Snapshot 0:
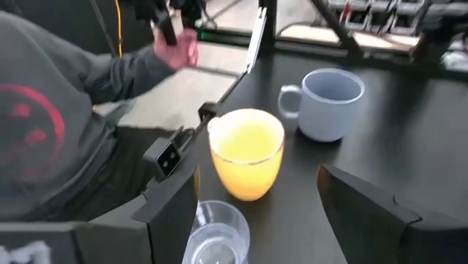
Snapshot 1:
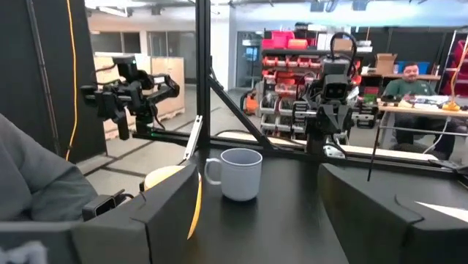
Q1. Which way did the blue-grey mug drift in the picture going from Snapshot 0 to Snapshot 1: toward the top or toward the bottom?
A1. Toward the bottom

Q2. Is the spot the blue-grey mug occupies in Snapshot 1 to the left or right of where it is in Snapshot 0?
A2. Left

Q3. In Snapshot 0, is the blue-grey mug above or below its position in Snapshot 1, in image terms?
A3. Above

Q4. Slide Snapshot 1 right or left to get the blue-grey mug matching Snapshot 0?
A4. Right

